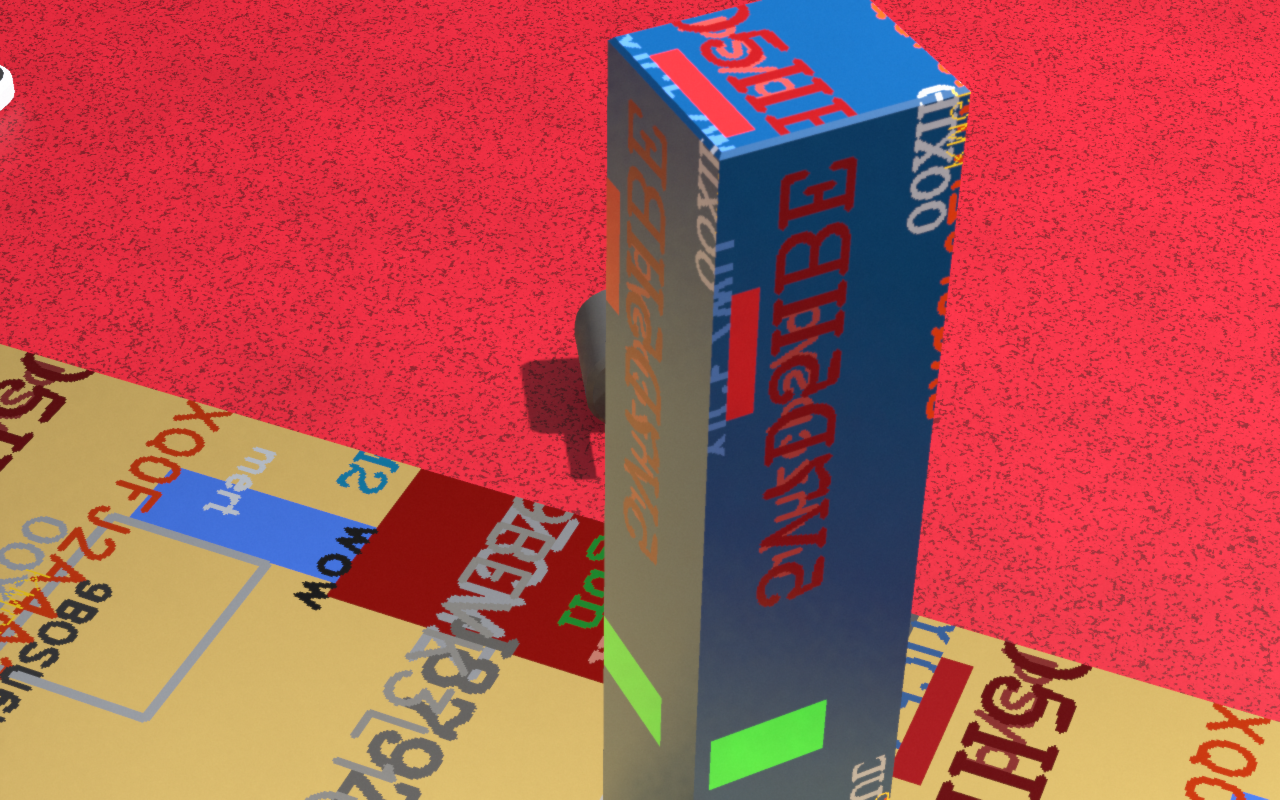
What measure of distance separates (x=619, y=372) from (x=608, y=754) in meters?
0.095

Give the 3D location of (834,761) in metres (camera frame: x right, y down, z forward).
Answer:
(0.035, 0.065, 0.454)

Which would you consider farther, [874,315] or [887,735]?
[887,735]

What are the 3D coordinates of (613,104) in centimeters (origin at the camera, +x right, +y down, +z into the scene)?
(-0.4, -4.5, 38.5)

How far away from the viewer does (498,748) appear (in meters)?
0.541

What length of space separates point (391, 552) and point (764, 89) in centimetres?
24.6

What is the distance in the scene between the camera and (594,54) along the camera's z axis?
2.493 ft

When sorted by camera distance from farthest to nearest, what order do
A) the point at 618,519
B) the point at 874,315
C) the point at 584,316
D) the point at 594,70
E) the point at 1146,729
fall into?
the point at 594,70 → the point at 584,316 → the point at 1146,729 → the point at 618,519 → the point at 874,315

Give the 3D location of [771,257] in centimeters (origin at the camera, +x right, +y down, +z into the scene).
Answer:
(1.9, -2.1, 37.1)

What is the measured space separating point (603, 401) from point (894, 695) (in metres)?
0.183

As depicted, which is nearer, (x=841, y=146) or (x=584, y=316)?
(x=841, y=146)

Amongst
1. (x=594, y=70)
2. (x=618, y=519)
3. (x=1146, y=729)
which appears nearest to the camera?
(x=618, y=519)

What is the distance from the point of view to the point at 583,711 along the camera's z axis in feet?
1.803

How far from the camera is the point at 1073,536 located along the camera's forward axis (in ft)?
1.956

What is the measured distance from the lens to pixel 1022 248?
686 mm

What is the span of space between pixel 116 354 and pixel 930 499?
0.692ft

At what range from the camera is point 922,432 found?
0.411 metres

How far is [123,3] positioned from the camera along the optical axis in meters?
0.779

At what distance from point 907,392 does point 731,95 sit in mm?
64

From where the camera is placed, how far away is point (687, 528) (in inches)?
16.01

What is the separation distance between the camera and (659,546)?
1.380 ft

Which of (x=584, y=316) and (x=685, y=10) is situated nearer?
(x=584, y=316)
